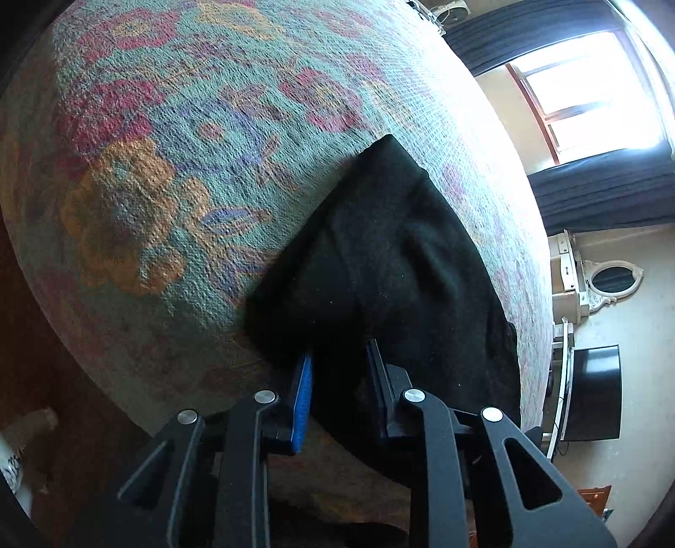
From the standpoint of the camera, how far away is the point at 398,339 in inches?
5.23

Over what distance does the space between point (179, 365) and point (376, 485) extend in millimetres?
135

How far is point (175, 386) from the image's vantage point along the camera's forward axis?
7.3 cm

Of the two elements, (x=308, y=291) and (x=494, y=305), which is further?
(x=494, y=305)

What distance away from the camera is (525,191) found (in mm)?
809

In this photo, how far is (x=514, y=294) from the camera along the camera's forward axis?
34.7 centimetres

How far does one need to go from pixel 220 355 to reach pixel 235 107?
113 millimetres

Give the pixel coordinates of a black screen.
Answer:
(595,392)

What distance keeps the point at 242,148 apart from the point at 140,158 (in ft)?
0.15

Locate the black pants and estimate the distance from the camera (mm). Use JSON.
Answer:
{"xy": [392, 253], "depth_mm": 129}

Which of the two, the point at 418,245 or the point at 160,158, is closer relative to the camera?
the point at 160,158

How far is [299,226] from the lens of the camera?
0.371 feet

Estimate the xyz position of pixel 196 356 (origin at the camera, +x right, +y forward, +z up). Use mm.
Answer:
(-50, 79, -27)

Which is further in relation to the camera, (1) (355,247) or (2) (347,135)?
(2) (347,135)

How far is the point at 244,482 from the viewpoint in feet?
0.13

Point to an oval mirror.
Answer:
(612, 278)

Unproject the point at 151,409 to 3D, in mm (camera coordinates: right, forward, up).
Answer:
(-67, 66, -46)

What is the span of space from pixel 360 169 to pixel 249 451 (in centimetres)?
13.1

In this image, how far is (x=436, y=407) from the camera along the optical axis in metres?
0.07

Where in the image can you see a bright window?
(591, 84)

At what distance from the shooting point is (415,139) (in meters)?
0.21
